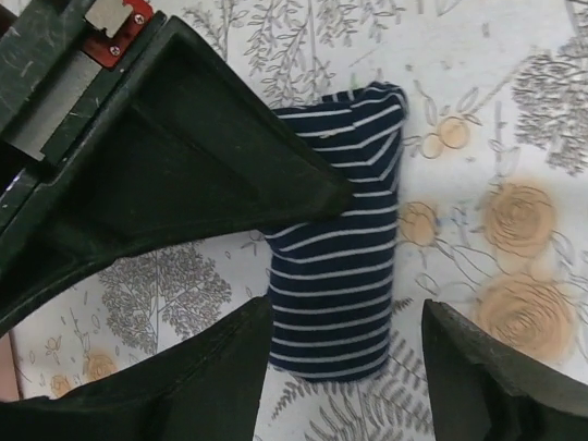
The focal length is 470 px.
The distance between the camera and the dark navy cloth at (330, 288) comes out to 17.9 centimeters.
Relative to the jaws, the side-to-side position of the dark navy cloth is 0.6 centimeters to the left.
